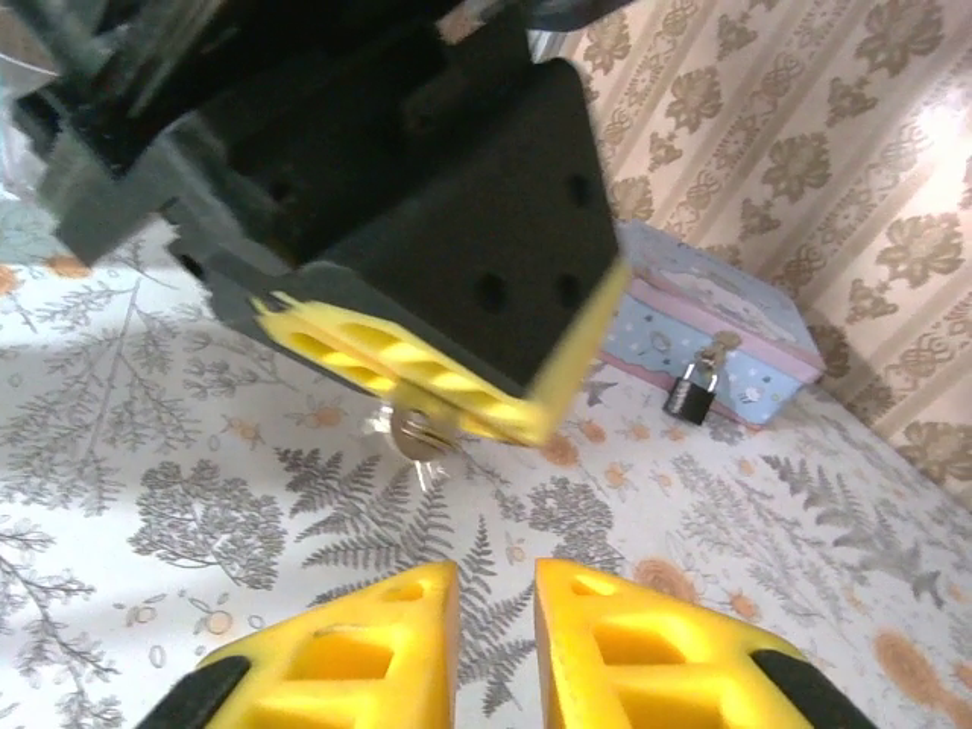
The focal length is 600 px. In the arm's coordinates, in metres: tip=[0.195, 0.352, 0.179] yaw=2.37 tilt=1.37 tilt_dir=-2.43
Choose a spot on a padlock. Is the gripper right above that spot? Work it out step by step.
Padlock: at (690, 401)
Where the gripper would land: below the picture
Error right in the picture ≈ 0.225 m
Error up in the picture ≈ 0.289 m
Picture right, in the arm's axes = (cos(yaw), sin(yaw)) = (cos(2.37), sin(2.37)) = (-0.717, 0.697)
Picture up, in the arm's axes = (-sin(yaw), cos(yaw)) = (-0.697, -0.717)
Move = error right * picture right + error up * picture up = 0.225 * (-0.717, 0.697) + 0.289 * (-0.697, -0.717) = (-0.363, -0.050) m
New position = tip + move = (0.195, 0.352) + (-0.363, -0.050) = (-0.168, 0.302) m
Distance to move = sqrt((-0.363)^2 + (-0.050)^2) = 0.366 m
Lined up (within 0.02 m)? 0.366 >= 0.02, so no
